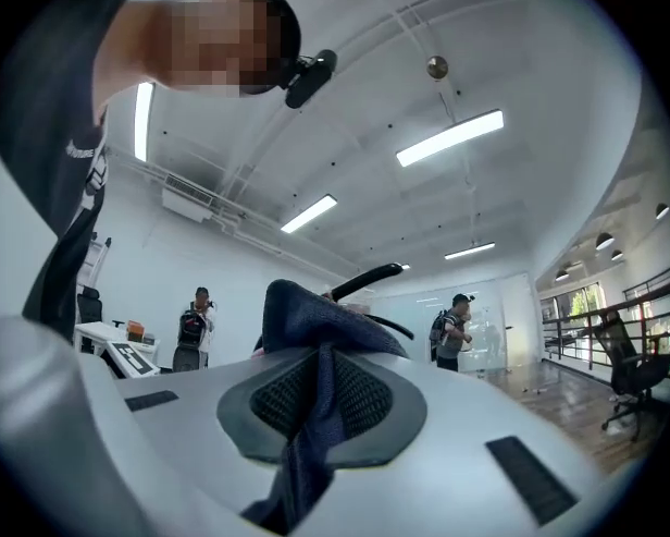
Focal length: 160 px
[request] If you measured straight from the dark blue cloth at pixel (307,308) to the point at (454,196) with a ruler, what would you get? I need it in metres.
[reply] 3.96 m
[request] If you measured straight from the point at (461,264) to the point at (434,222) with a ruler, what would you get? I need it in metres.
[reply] 1.62 m
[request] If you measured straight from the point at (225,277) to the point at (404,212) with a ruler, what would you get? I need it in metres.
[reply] 4.11 m
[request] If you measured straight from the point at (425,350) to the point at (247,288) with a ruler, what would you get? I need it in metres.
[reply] 4.75 m
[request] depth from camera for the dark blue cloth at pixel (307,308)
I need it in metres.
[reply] 0.11 m
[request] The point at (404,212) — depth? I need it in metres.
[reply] 3.50 m
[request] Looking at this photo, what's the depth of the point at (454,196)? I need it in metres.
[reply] 2.82 m
